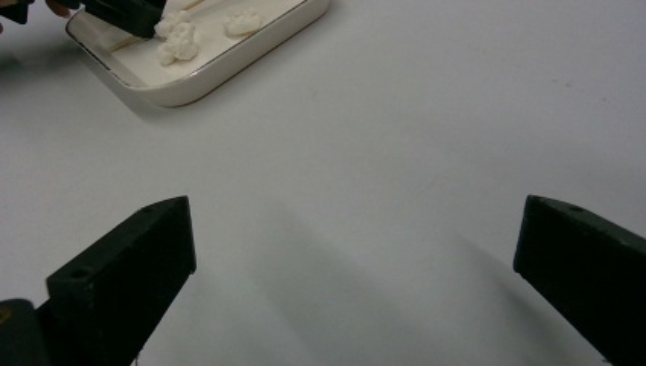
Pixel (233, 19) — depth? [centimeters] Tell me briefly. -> The estimated depth of pixel (233, 19) from the camera is 21.0 centimeters.
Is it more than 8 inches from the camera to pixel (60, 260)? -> no
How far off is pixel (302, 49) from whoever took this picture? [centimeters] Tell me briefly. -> Looking through the camera, pixel (302, 49) is about 19.8 centimeters away.
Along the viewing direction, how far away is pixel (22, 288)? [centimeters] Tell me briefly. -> Pixel (22, 288) sits 12.7 centimeters from the camera.
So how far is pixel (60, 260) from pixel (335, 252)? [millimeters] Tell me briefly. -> The Euclidean distance from pixel (60, 260) to pixel (335, 252) measures 113 millimeters.
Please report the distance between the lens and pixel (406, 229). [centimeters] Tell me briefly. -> Pixel (406, 229) sits 11.9 centimeters from the camera.
